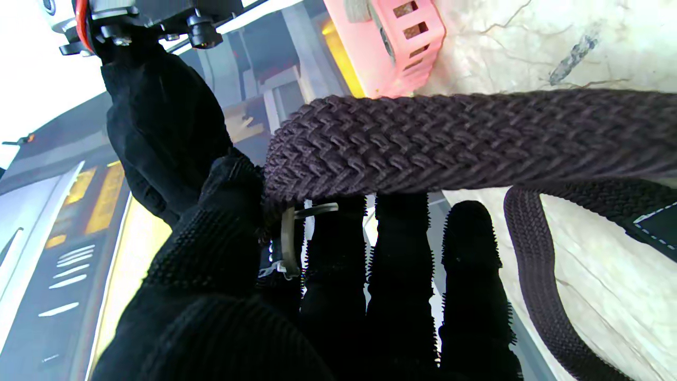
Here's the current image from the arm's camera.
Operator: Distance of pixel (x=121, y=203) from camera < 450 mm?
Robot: No.
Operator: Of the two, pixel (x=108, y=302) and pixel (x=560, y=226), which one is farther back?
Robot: pixel (x=108, y=302)
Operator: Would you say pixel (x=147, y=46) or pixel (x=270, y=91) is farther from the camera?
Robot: pixel (x=270, y=91)
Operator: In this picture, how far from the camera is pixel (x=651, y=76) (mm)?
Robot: 124
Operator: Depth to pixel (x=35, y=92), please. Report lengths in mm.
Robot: 984
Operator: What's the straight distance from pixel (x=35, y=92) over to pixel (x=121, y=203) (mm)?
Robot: 736
